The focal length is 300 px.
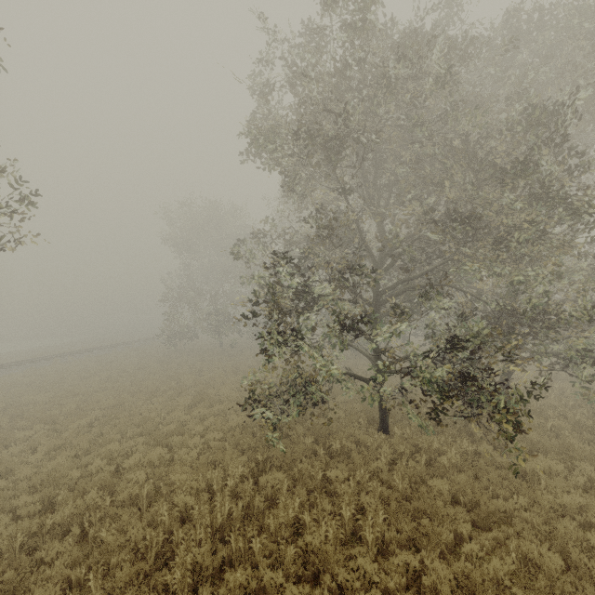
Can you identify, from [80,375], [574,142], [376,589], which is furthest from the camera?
[80,375]

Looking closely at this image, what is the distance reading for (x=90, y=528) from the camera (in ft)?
22.7

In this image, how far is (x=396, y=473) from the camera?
8.08 m

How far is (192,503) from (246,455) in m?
3.01

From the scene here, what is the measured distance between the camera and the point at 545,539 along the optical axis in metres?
6.49

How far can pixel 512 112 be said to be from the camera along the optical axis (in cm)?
812

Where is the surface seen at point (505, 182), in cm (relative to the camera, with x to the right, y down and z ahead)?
(511, -282, 731)

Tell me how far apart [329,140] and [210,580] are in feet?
33.8

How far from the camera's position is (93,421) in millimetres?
14008

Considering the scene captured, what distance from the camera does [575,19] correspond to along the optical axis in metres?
8.51

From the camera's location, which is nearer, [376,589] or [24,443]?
[376,589]

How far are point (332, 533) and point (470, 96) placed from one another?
554 inches

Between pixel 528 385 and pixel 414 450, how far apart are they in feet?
34.4

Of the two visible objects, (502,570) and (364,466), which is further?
(364,466)

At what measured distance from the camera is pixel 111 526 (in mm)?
6477

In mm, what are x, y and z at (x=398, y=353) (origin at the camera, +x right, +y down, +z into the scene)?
(8593, 4792, 25344)

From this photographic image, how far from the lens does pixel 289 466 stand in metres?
9.17

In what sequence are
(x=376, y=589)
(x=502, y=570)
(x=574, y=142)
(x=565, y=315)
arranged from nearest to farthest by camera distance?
1. (x=376, y=589)
2. (x=502, y=570)
3. (x=565, y=315)
4. (x=574, y=142)

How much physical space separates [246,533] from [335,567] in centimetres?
187

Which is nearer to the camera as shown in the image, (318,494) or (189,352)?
(318,494)

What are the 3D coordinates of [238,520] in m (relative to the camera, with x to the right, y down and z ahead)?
(-1.35, 5.11, 6.83)

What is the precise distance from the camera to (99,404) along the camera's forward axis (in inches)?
618
